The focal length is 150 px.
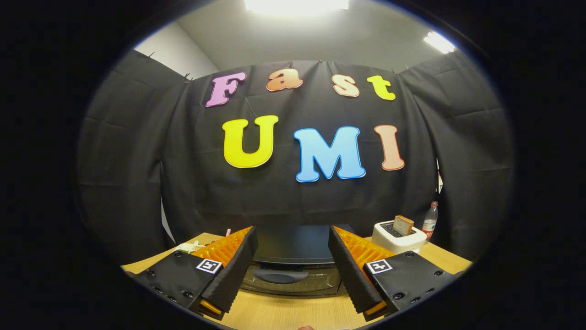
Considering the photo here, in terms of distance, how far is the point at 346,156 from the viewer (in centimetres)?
67.9

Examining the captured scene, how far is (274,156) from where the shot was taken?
2.249 feet

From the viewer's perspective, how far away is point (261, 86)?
75.1 cm

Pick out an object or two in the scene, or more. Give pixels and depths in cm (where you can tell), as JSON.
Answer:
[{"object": "white pop-up toaster", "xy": [397, 238], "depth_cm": 29.2}, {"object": "clear plastic bottle", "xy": [430, 221]}, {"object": "dark toaster oven", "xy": [293, 256]}, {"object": "curved handle", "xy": [280, 276]}, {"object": "wooden table", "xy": [283, 314]}]

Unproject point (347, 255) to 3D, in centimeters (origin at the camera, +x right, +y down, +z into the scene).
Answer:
(3.6, 7.1, 8.2)

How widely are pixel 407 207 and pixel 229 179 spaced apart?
1.005 meters

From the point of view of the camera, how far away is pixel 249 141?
70.1 cm

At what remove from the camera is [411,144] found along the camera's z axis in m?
0.668

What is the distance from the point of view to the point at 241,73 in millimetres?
777

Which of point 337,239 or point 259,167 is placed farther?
point 259,167

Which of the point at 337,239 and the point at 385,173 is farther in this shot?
the point at 385,173

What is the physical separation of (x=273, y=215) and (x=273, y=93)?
74.9cm

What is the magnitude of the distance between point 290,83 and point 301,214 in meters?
0.842

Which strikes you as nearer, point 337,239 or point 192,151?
point 337,239

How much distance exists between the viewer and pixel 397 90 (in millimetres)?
717

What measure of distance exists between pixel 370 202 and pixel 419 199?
0.380 metres

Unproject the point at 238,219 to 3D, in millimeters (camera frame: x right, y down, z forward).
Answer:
(-291, 296, 646)

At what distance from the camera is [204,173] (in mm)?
668
